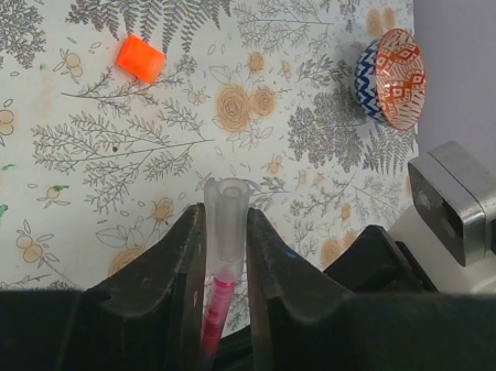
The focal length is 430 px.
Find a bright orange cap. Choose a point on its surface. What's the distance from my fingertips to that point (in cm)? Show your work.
Where the fingertips would meet: at (225, 218), depth ≈ 14.9 cm
Bright orange cap: at (141, 59), depth ≈ 32.4 cm
Forward = object depth - fingertip depth = 32.4 - 14.9 = 17.5 cm
Right of the fingertips ≈ -6.4 cm
Down from the fingertips ≈ -9.7 cm
Straight-line distance = √(forward² + right² + down²) = √(17.5² + (-6.4)² + (-9.7)²) = 21.0 cm
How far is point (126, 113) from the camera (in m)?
0.33
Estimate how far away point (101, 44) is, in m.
0.32
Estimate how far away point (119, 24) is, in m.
0.33
